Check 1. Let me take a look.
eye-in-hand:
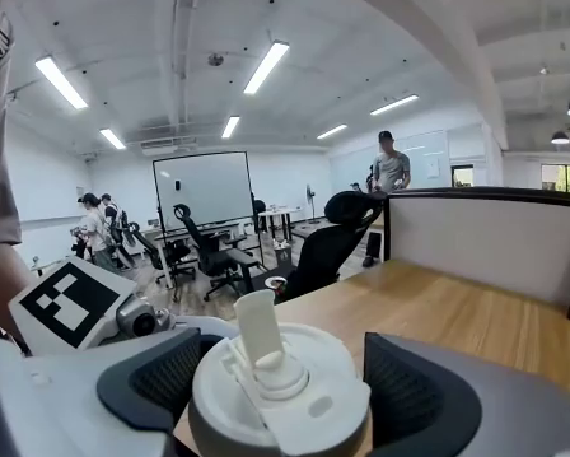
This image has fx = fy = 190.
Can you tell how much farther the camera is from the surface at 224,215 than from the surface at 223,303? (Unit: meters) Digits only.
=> 0.55
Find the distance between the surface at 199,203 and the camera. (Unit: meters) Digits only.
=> 2.35
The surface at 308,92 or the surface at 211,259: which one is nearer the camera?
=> surface at 211,259
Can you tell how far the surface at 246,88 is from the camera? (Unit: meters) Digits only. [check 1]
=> 2.68
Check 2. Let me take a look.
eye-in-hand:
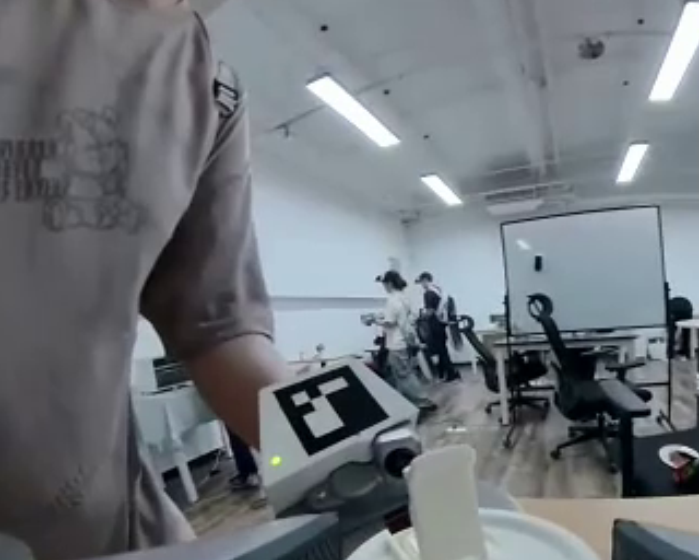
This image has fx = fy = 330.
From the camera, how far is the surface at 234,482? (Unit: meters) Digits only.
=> 2.40
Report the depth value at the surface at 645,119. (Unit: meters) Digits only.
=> 3.28
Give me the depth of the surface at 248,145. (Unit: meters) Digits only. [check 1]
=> 5.75
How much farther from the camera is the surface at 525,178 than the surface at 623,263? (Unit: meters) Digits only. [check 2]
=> 3.27
